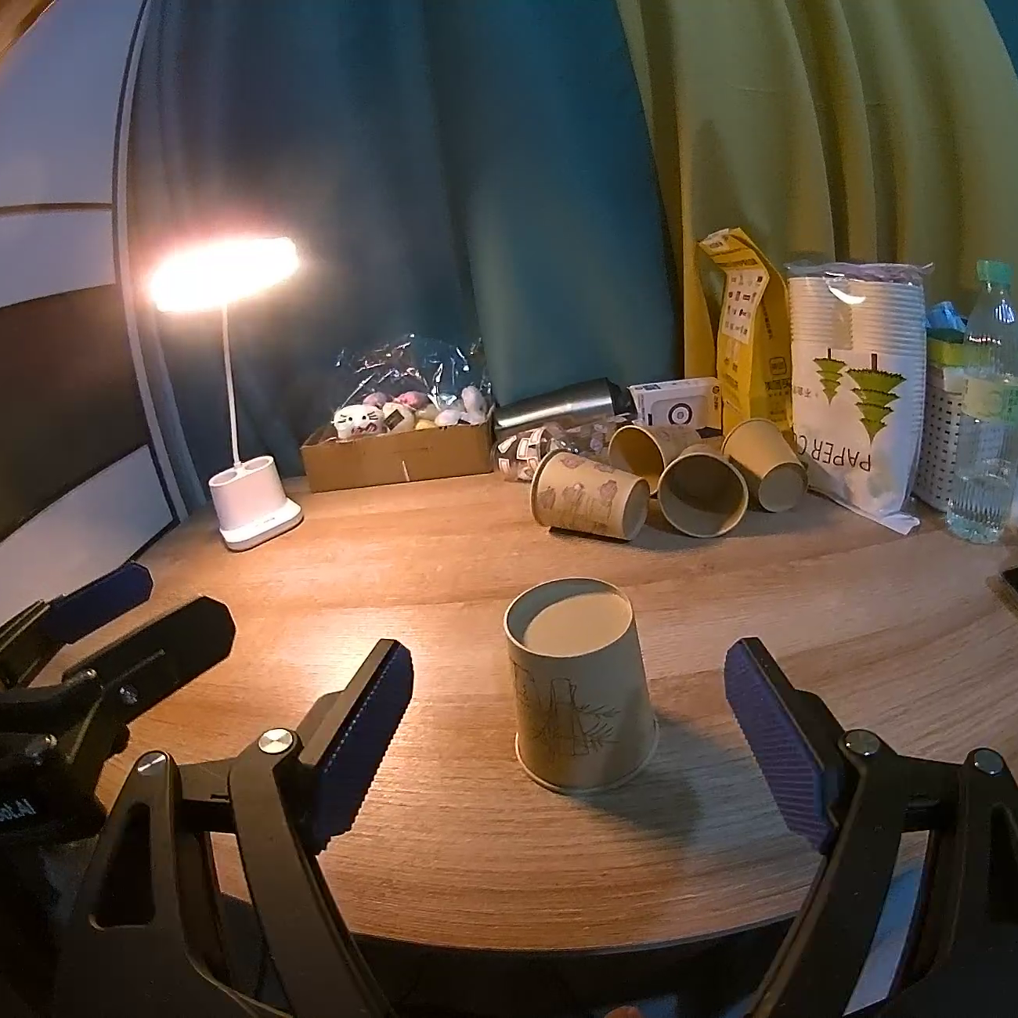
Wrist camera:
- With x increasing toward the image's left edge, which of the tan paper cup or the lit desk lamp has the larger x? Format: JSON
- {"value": "the lit desk lamp"}
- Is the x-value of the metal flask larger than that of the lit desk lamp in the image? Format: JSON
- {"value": "yes"}
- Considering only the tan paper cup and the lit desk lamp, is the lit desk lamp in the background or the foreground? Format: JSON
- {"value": "the background"}
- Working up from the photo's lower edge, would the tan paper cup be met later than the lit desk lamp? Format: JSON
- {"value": "no"}
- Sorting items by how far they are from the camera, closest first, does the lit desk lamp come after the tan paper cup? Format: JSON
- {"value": "yes"}
